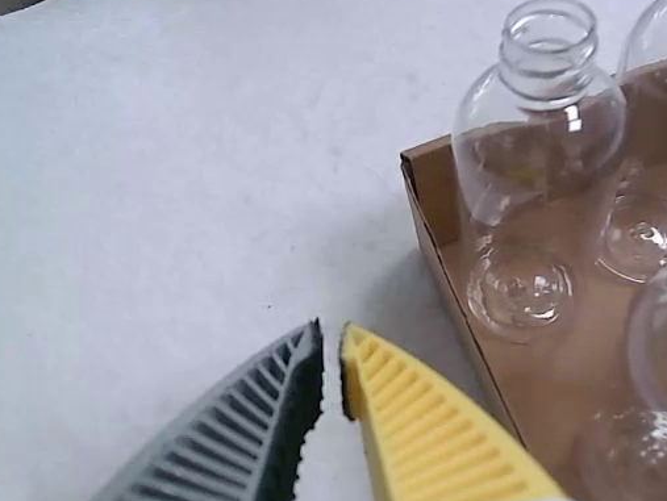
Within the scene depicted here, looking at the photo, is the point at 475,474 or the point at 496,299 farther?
the point at 496,299

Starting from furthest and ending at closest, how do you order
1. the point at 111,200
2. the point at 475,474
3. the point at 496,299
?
the point at 111,200, the point at 496,299, the point at 475,474

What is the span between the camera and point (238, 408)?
106 mm

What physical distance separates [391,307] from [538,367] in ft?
0.19

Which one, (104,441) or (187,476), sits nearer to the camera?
(187,476)

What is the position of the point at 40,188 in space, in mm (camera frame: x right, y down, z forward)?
(-148, -31, 309)

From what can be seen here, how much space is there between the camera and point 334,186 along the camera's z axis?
27.0 centimetres

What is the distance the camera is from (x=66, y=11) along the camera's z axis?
15.84 inches

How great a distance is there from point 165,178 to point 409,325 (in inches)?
5.77

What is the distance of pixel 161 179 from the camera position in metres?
0.29

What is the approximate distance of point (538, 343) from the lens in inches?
8.14

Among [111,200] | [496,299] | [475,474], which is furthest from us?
[111,200]

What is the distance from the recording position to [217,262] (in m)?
0.26

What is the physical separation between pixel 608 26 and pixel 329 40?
0.14 meters

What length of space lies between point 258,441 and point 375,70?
0.24 meters

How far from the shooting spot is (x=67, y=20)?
1.297 ft

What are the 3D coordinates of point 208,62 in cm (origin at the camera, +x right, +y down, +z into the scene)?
(-7.1, -10.7, 33.9)

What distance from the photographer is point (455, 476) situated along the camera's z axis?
8.9 centimetres

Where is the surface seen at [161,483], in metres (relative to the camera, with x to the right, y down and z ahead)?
(-0.025, 0.034, 0.090)

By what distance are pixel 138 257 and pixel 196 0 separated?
0.632 ft

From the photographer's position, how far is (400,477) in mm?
92

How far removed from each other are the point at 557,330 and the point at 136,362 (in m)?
0.16

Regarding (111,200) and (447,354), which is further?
(111,200)
